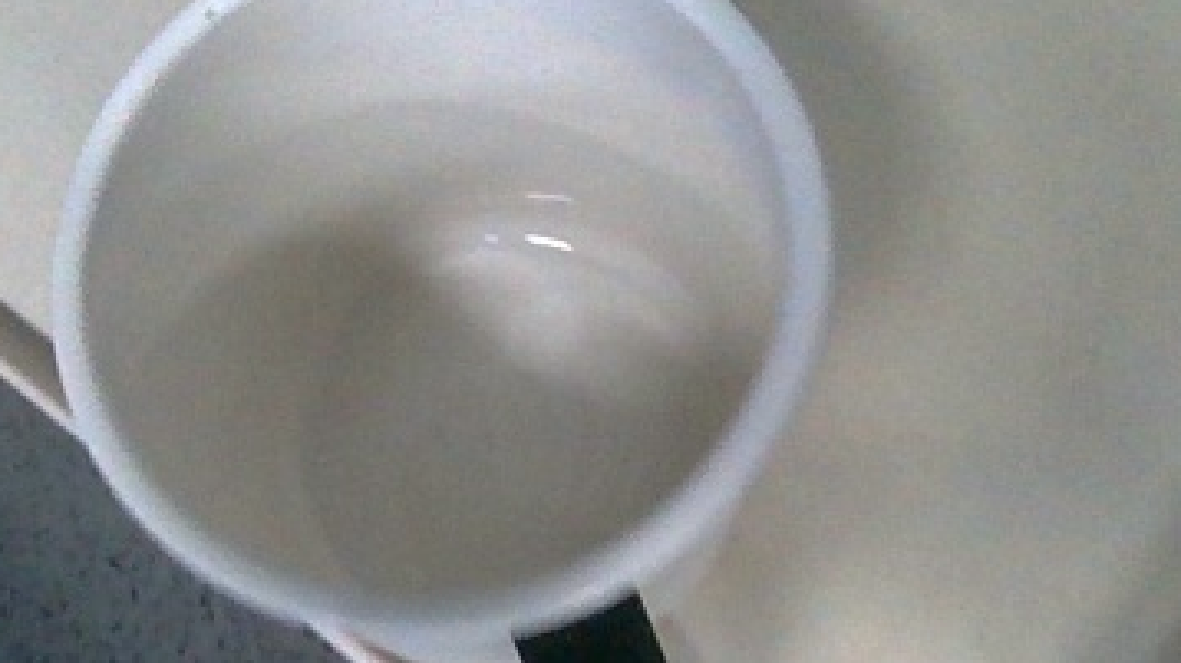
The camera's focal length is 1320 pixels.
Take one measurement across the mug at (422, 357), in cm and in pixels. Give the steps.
Actual size ≈ 8.8 cm
Edges: (53, 283), (784, 430)
Size in pixels = √((784 − 53)² + (430 − 283)²) = 746 px
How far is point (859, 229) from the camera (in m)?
0.231
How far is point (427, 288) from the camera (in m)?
0.238
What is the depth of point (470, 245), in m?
0.239
